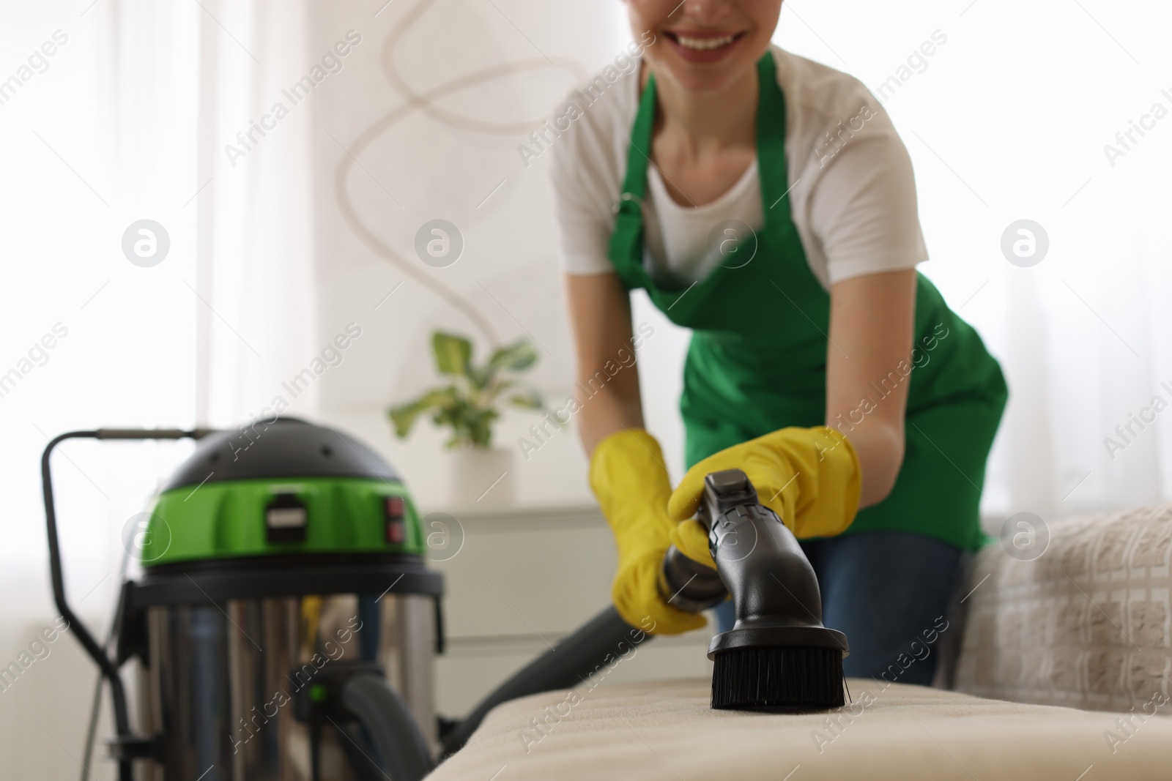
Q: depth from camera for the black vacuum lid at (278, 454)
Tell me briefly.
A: Roughly 181 centimeters from the viewpoint.
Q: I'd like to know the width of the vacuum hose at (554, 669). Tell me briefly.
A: Somewhere near 5 centimeters.
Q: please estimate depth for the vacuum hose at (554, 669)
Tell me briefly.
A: Approximately 182 centimeters.
